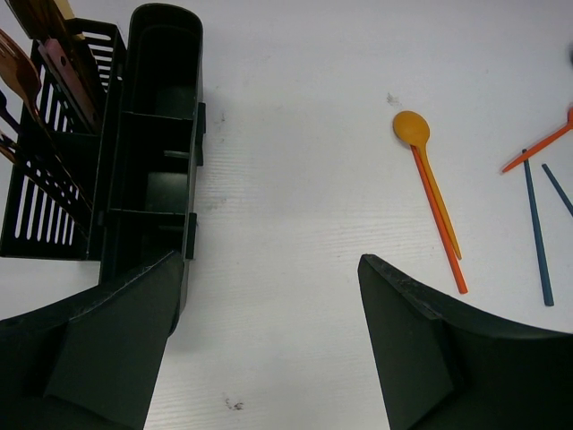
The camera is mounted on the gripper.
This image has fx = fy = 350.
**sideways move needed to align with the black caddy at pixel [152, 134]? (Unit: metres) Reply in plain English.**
0.097 m left to line up with the black caddy at pixel [152, 134].

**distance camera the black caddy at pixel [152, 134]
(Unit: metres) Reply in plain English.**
Depth: 0.272 m.

